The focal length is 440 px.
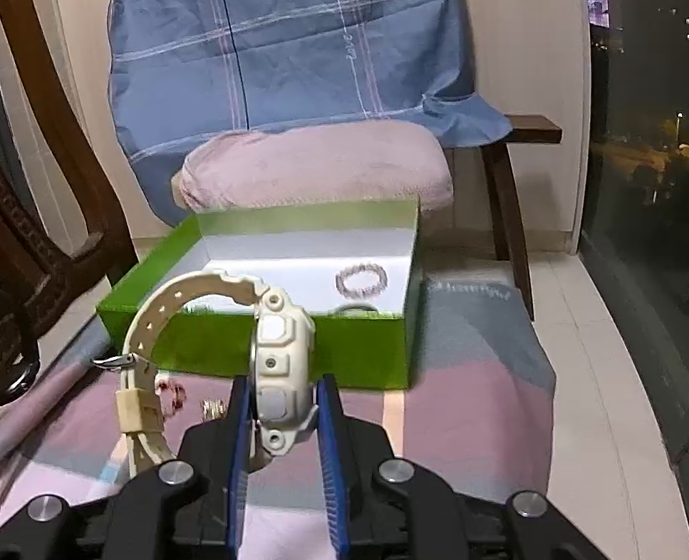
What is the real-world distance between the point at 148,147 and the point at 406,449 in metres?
0.973

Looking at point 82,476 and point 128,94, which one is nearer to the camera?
point 82,476

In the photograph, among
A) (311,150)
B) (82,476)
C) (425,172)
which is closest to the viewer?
(82,476)

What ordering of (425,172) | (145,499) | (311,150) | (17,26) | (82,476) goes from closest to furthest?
(145,499) < (82,476) < (17,26) < (425,172) < (311,150)

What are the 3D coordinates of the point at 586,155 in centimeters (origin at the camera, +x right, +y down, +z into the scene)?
(69.3, -34.3, 107.2)

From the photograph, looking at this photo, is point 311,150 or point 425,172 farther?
point 311,150

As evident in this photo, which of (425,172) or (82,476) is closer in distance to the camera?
(82,476)

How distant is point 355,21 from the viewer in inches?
37.15

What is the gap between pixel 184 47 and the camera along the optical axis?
0.973 m

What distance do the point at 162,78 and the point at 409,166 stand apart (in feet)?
2.629

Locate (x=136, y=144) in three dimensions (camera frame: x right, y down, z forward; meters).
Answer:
(-0.508, -0.339, 0.965)

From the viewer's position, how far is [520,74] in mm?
984

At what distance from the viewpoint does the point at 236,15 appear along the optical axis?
94.0cm

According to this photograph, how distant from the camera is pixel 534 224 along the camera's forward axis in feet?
3.998

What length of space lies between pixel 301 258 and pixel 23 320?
345 mm

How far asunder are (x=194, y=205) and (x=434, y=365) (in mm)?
397

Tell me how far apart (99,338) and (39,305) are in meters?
0.072

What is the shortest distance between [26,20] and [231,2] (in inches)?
29.42

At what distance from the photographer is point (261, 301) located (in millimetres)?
129

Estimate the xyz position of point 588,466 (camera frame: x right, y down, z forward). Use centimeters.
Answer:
(45.5, 33.3, 66.0)

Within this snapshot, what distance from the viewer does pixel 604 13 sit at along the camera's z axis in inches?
32.74

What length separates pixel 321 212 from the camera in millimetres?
479

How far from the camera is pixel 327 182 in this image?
513 millimetres
